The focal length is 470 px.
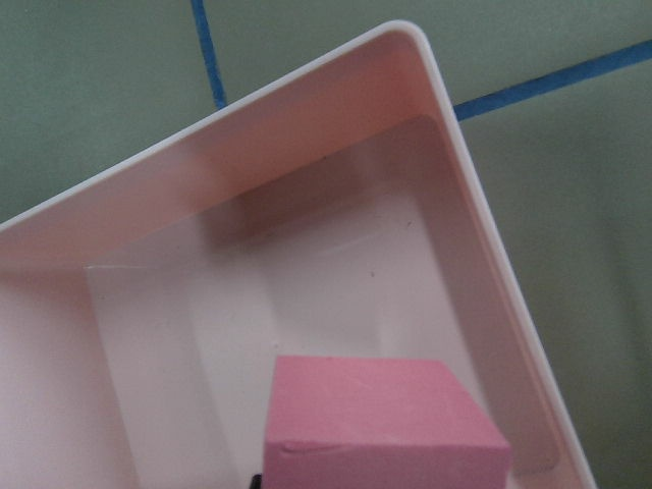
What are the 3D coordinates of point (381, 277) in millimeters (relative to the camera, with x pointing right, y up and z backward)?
(35, -22, -301)

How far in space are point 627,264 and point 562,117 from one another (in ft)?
0.29

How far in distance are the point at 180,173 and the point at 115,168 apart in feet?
0.12

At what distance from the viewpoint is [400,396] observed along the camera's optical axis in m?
0.16

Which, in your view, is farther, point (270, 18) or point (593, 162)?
point (270, 18)

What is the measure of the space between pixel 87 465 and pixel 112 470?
0.89 inches

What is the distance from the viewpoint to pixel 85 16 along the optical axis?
1.295 feet

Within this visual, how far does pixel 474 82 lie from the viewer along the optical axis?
28.5cm

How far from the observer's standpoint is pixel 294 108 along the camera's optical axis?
241 mm

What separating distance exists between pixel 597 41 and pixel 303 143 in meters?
0.17

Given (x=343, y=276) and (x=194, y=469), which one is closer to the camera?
(x=343, y=276)

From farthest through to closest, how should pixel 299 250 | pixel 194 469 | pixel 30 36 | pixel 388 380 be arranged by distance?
pixel 30 36
pixel 194 469
pixel 299 250
pixel 388 380

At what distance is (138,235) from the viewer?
1.189 feet

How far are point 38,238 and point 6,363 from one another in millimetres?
87

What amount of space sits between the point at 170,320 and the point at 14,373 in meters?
0.10

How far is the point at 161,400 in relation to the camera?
1.181 ft

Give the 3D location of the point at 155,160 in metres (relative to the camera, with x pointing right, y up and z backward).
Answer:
(-0.091, 0.044, -0.250)

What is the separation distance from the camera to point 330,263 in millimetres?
313

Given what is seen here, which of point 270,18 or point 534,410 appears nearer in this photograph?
point 534,410

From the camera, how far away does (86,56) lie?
394mm

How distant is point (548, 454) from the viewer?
0.27 metres

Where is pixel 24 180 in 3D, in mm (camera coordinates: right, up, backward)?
(-269, 55, -417)

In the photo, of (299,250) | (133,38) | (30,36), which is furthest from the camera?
(30,36)
